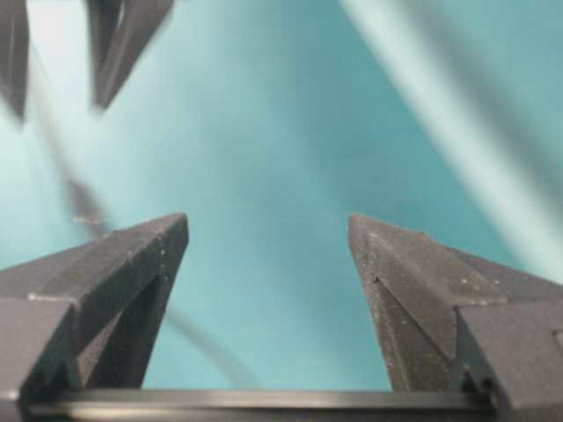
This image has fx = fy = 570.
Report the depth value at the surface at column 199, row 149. 43.4 cm.
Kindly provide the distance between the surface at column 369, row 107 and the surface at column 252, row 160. 13.2 cm.
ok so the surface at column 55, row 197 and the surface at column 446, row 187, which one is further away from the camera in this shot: The surface at column 446, row 187.
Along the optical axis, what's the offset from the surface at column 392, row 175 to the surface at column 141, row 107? -7.0 cm.
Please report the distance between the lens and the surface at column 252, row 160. 45.1 cm.
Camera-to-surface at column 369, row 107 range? 51.4 cm.
